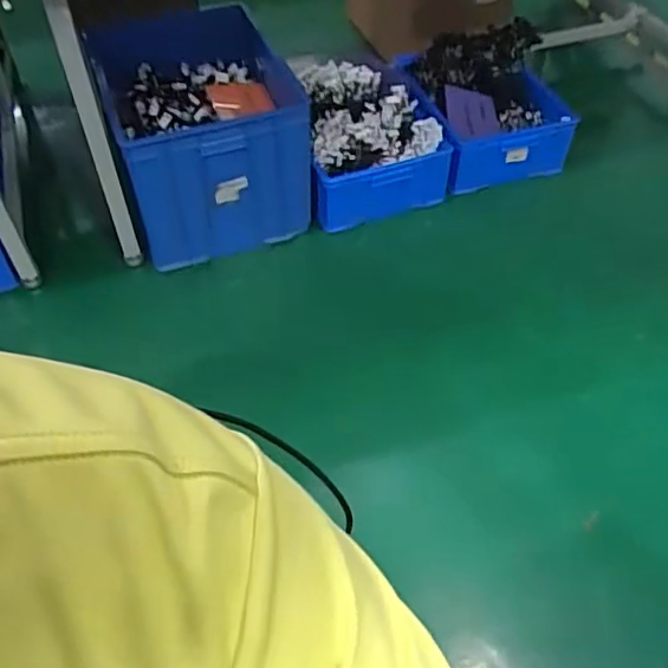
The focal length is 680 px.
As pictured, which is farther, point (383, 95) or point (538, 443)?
point (383, 95)

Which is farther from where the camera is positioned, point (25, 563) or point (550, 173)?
point (550, 173)

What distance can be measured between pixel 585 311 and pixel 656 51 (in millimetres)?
1351

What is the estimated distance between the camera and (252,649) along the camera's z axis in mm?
209

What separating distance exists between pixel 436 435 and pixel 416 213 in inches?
26.23

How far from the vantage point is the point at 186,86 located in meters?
1.904

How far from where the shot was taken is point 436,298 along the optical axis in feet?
5.571

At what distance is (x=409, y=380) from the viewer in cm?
164.7

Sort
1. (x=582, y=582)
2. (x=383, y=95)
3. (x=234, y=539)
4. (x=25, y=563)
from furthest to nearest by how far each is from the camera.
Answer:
(x=383, y=95)
(x=582, y=582)
(x=234, y=539)
(x=25, y=563)

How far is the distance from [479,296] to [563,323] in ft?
0.696

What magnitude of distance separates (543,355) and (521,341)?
60 mm

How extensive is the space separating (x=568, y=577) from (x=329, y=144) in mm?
1191

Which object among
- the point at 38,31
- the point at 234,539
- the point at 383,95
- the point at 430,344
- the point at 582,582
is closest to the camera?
the point at 234,539

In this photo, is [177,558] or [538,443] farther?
[538,443]

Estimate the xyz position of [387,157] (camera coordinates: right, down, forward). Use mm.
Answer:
(142, -469, 1794)

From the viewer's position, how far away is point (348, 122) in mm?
1813

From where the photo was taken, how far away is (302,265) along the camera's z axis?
172.4 cm

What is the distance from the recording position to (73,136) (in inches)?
84.37

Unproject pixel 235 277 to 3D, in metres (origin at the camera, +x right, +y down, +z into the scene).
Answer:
(-0.245, -0.142, 1.688)

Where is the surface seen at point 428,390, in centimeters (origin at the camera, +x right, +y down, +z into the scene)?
(22.8, 13.7, 163.2)

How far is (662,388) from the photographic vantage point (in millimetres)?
1487

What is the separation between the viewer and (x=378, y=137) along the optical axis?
180.4cm

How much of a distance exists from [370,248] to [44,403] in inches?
62.72
